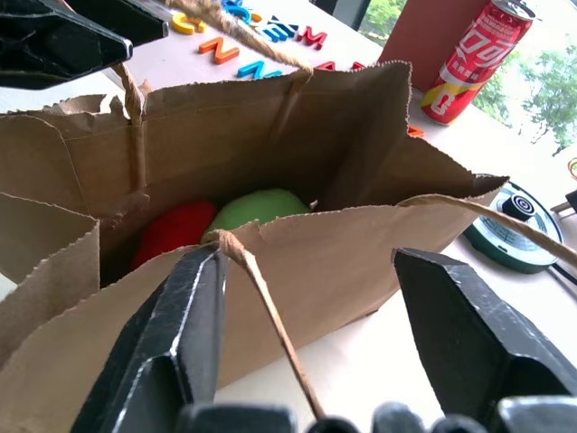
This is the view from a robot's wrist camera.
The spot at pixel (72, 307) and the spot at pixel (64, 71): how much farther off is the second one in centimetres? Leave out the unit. 2.8
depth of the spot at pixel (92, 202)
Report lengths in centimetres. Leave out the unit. 17.1
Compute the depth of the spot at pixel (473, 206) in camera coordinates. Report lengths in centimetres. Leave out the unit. 12.9
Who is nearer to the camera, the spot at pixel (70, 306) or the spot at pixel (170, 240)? spot at pixel (70, 306)
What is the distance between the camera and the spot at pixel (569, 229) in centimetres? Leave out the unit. 33.6
